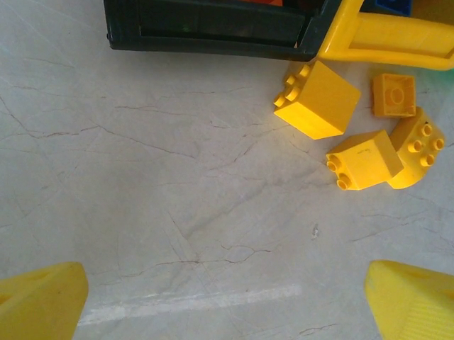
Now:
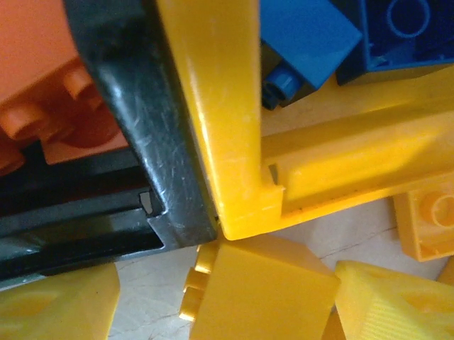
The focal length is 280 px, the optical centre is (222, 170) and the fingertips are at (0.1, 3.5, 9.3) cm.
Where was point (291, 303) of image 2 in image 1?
[340, 96]
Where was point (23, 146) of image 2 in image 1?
out of view
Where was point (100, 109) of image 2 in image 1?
out of view
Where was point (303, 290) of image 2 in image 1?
[346, 92]
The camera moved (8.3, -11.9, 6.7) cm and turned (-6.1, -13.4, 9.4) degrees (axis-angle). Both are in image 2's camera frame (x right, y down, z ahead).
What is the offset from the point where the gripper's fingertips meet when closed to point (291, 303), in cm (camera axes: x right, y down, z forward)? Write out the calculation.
Match in image 1: (340, 96)
Lens distortion: small
Without the rotation = (340, 96) rotated by (6.1, 13.4, -9.4) degrees = (414, 22)
Shift in y = 22 − 303 = -281 px
Pixels from centre = 22 − 170 = -148 px
Depth = (focal length × move down − pixels from centre × move ahead) / shift = (280 × (-11.9) − (-148) × 6.7) / (-281) = (-3332 − (-991.6)) / (-281) = -2340.4 / (-281) = 8.3 cm
Right of the camera = (x − centre x) × depth / focal length = (291 − 222) × 8.3 / 280 = 2.0 cm
Down from the camera = (y − centre y) × depth / focal length = (303 − 170) × 8.3 / 280 = 3.9 cm
Offset = (right, down, depth) − fingertips = (2.0, 3.9, 8.3) − (0.1, 3.5, 9.3) = (1.9, 0.4, -1.0) cm
Between the fingers? yes
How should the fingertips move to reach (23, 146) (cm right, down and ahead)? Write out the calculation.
Match in image 1: out of view, so can't triangulate
Depth ≈ 7.9 cm
Right of the camera = (x − centre x) × depth / focal length = (23 − 222) × 7.9 / 280 = -5.6 cm
Down from the camera = (y − centre y) × depth / focal length = (146 − 170) × 7.9 / 280 = -0.7 cm
Offset = (right, down, depth) − fingertips = (-5.6, -0.7, 7.9) − (0.1, 3.5, 9.3) = (-5.7, -4.2, -1.4) cm
Between the fingers? no
